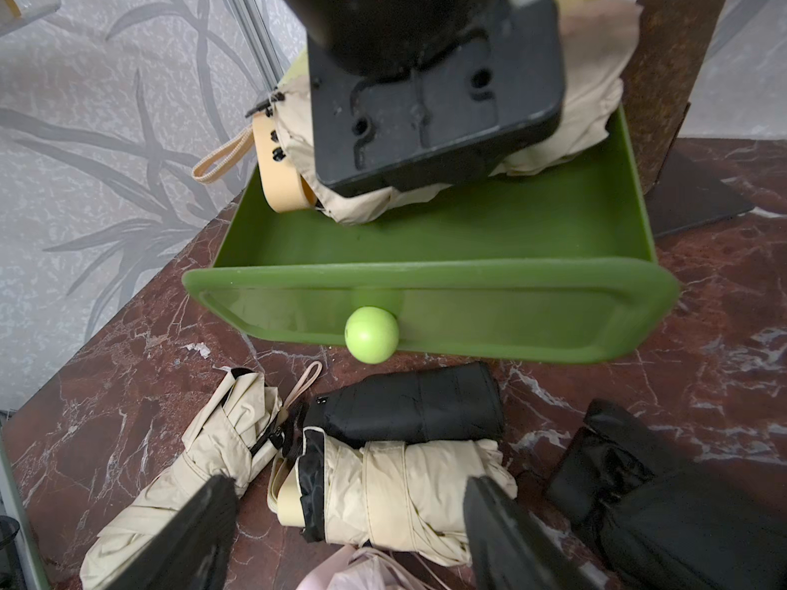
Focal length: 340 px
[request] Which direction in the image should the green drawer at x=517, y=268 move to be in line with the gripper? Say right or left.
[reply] Left
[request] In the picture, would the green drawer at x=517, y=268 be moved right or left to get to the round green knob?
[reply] Left
